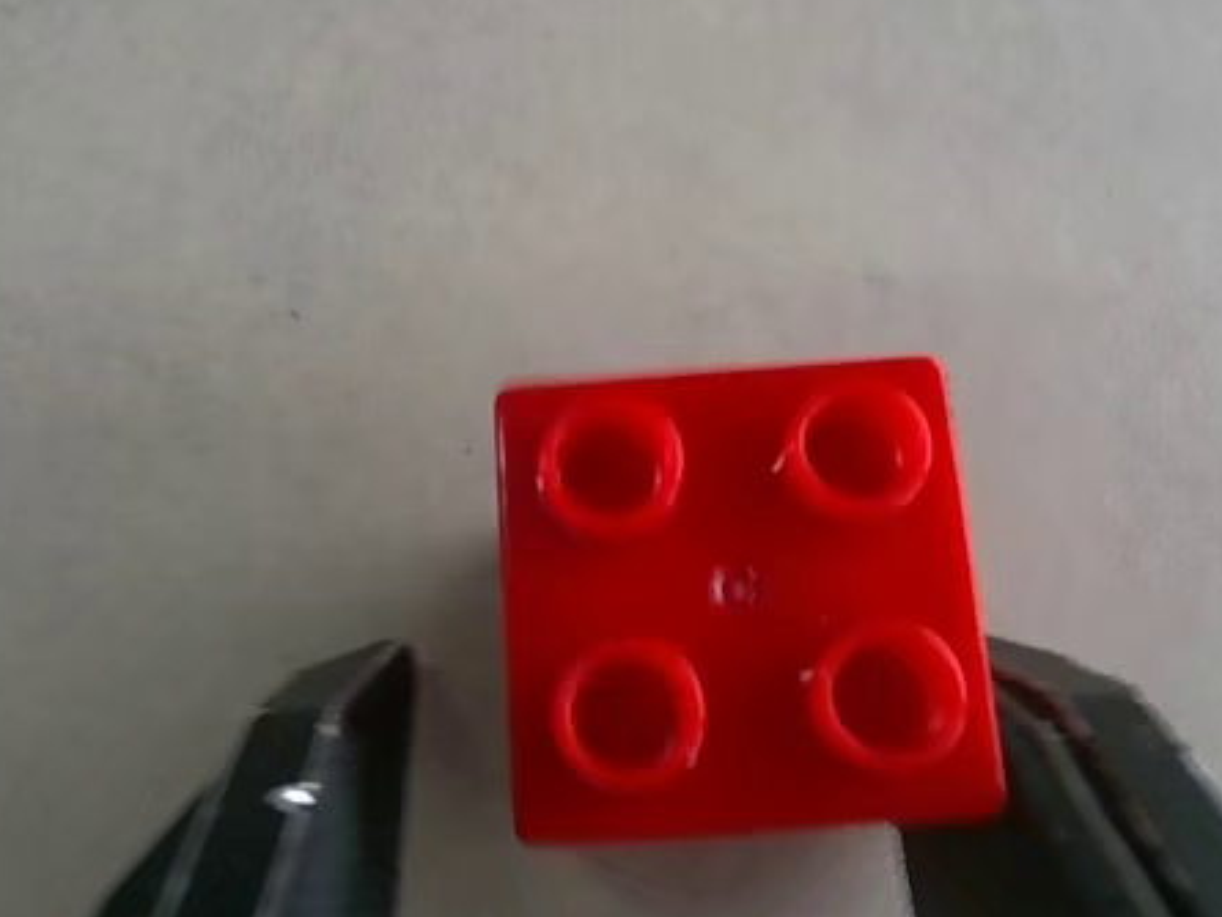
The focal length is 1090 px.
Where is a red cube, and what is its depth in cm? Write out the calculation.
Position in the image: (745, 632)
Opposite edges: (507, 617), (973, 586)
Size in the image = √((973 − 507)² + (617 − 586)²) = 467 px
Physical size ≈ 3.2 cm
Distance from the camera = focal length × physical size / size in the image = 1090 × 3.2 / 467 = 7.5 cm
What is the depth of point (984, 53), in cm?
11.9
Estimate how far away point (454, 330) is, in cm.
11.3
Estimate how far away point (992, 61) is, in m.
0.118
